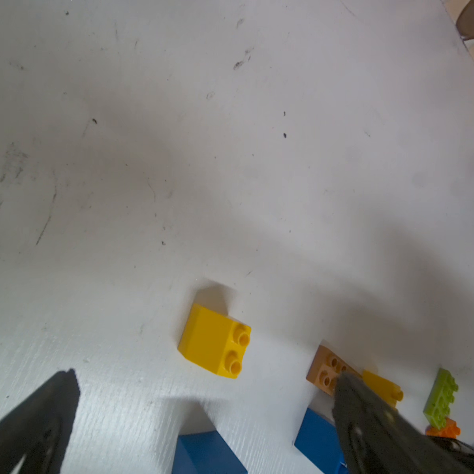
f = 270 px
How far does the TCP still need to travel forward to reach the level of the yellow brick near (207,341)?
Approx. 5.7 centimeters.
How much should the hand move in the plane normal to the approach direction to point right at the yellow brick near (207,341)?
Right: 0.1 centimeters; down: 4.0 centimeters.
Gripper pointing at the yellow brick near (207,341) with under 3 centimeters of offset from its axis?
No.
